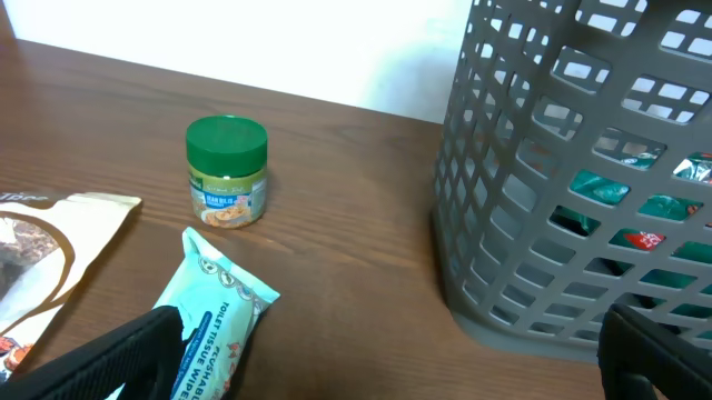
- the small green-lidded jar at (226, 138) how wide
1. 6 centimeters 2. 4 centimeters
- 1
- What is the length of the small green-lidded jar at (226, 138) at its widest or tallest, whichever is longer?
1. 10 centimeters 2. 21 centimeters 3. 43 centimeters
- 1
